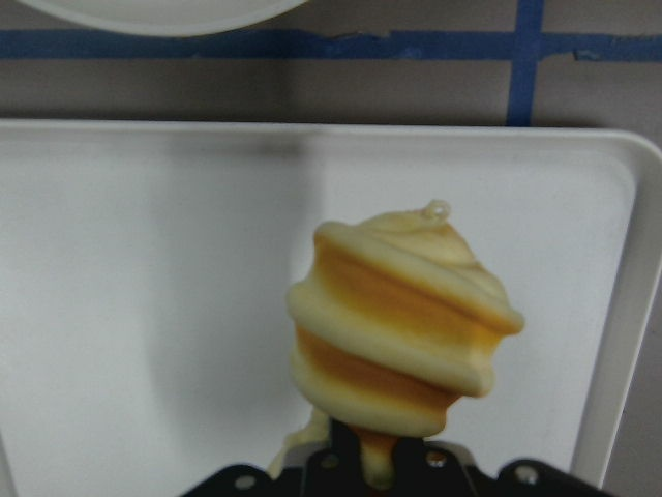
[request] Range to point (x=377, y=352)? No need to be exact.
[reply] About 5 in.
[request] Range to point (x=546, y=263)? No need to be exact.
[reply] About 8 in.
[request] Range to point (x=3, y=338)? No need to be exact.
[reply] About 8 in.
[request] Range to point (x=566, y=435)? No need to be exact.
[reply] About 9 in.
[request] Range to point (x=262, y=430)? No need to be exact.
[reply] About 9 in.
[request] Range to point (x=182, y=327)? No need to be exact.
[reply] About 8 in.
